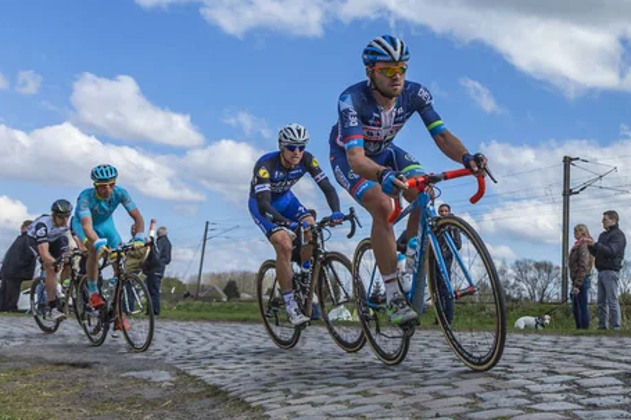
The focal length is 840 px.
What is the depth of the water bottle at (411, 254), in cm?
660.5
